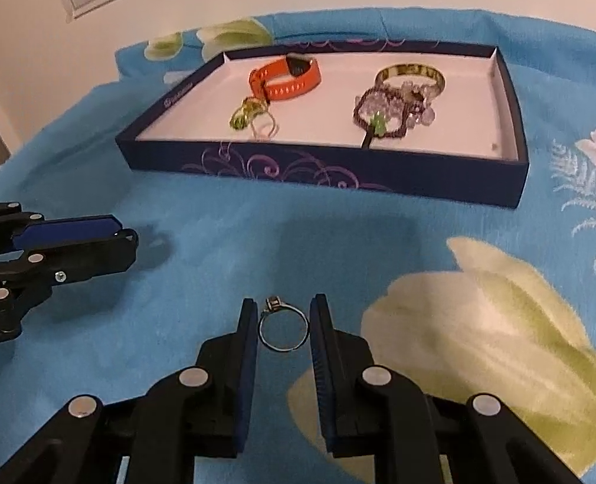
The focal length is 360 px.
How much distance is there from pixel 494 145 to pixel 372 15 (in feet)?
0.786

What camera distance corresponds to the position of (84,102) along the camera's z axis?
0.469 m

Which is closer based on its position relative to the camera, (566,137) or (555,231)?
(555,231)

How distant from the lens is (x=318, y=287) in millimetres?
172

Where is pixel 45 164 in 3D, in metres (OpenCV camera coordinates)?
(-0.295, -0.086, 0.341)

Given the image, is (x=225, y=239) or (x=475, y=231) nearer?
(x=475, y=231)

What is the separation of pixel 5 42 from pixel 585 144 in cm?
123.1

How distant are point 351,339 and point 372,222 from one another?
10.4 centimetres

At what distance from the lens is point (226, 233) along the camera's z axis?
0.690ft

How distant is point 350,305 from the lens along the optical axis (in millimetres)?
162

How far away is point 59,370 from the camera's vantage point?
16.1 centimetres

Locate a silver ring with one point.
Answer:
(284, 324)

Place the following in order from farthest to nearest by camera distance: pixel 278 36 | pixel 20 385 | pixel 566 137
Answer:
pixel 278 36, pixel 566 137, pixel 20 385

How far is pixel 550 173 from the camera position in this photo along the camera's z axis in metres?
0.187

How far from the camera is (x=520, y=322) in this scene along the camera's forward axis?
13.3 centimetres

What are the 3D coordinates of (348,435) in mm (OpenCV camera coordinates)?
(11, 41, 68)

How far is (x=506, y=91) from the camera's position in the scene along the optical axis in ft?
0.732

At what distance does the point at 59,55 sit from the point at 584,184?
3.084 ft
